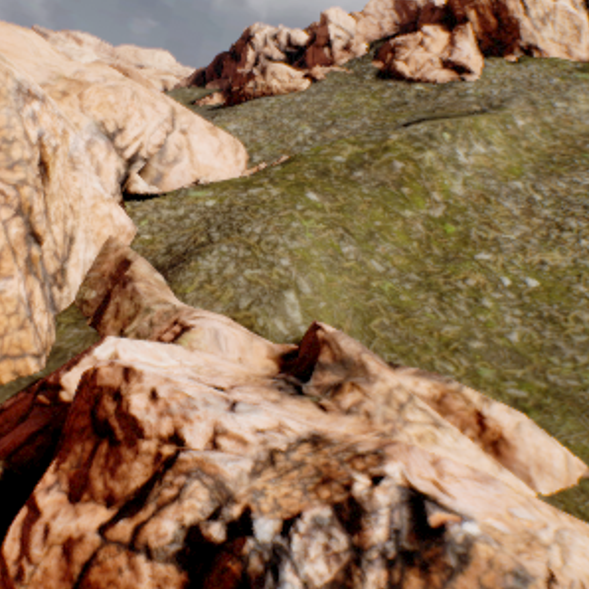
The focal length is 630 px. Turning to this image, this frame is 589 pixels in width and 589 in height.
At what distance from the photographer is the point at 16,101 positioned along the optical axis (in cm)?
2656

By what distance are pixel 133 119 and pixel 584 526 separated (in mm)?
35058

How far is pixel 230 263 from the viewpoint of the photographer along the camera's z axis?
3588 centimetres

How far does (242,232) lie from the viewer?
38955mm

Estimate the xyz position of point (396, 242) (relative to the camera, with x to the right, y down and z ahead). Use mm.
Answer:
(6375, -3710, 43466)

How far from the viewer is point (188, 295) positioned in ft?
110

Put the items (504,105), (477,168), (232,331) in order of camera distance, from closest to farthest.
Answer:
(232,331) < (477,168) < (504,105)

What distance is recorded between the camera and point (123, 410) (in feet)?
58.2

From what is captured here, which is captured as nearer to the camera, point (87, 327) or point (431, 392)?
point (431, 392)

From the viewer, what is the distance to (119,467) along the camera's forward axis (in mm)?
16894

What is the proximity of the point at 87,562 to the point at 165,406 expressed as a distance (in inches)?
166

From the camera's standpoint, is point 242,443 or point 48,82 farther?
point 48,82

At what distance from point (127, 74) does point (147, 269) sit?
803 inches

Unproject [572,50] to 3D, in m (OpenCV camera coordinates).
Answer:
(34.24, -31.25, 83.42)

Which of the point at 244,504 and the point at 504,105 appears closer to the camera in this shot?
the point at 244,504

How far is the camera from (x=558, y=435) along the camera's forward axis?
2892cm

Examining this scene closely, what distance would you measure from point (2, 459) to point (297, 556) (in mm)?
11153

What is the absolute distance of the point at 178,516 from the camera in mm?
14965

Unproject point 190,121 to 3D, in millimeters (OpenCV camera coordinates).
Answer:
(-8369, -13875, 48544)

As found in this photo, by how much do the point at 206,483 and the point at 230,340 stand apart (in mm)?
13571

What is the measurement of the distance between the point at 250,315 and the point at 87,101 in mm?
19566

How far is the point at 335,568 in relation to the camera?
14.0m

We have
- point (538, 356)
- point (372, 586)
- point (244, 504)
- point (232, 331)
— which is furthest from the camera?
point (538, 356)
